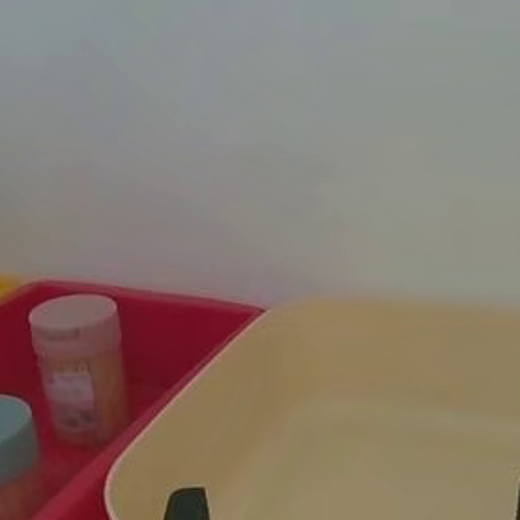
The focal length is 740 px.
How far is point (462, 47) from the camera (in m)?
0.396
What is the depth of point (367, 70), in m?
0.416
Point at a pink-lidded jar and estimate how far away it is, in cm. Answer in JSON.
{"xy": [75, 328], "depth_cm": 41.2}
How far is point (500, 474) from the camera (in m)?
0.429
